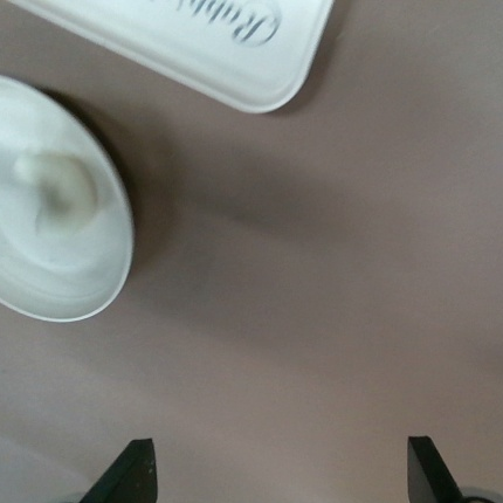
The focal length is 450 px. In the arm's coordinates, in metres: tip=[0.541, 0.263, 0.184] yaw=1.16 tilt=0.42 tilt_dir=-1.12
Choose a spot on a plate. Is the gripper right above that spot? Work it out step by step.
Plate: pixel (2, 131)
Going straight down, the gripper lands at: (366, 259)
Gap right in the image: about -0.291 m
Gap up in the image: about 0.085 m
Image right, in the arm's axes = (cos(yaw), sin(yaw)) = (cos(1.16), sin(1.16)) = (0.399, 0.917)
Image up, in the arm's axes = (-sin(yaw), cos(yaw)) = (-0.917, 0.399)
Move = gap right * image right + gap up * image up = -0.291 * (0.399, 0.917) + 0.085 * (-0.917, 0.399) = (-0.194, -0.233) m
New position = tip + move = (0.541, 0.263) + (-0.194, -0.233) = (0.347, 0.030) m
Length of the move = sqrt((-0.194)^2 + (-0.233)^2) = 0.303 m
Lined up (within 0.02 m)? 0.303 >= 0.02, so no
